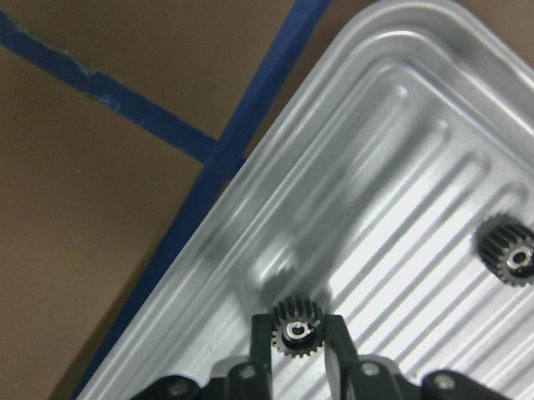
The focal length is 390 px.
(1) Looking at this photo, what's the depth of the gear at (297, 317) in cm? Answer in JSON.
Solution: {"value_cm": 14.4}
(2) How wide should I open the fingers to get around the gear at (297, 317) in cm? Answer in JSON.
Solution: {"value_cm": 1.9}
